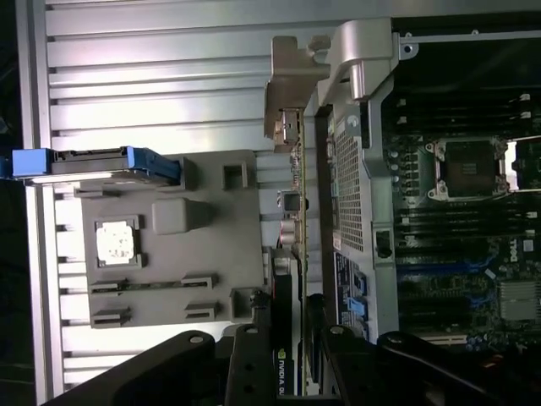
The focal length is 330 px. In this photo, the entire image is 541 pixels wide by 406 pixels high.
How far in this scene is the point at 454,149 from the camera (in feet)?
1.293

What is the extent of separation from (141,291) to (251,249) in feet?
0.477

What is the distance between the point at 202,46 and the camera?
0.416m

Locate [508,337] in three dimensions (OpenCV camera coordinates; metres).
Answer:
(0.287, 0.156, 0.396)

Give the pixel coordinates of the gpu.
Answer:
(293,219)

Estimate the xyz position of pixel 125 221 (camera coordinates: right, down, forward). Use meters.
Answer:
(-0.172, 0.017, 0.396)

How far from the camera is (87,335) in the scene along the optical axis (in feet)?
1.373

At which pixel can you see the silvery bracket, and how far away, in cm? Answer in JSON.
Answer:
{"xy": [292, 94], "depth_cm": 13.9}

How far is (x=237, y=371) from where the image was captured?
8.2cm

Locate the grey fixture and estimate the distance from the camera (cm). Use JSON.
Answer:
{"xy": [220, 253], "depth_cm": 41.2}

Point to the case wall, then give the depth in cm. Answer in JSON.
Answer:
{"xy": [347, 185], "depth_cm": 31.9}

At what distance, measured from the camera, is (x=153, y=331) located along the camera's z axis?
0.415 m

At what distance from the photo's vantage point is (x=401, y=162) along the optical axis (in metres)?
0.395

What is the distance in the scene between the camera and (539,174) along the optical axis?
0.395m

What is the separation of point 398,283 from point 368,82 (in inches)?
9.81

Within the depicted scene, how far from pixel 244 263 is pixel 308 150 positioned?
162mm

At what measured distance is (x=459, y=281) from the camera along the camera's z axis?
1.297 ft

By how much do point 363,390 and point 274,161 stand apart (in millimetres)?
356

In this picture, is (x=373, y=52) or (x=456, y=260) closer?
(x=373, y=52)

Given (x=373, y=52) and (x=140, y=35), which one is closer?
(x=373, y=52)

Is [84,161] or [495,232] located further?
[495,232]
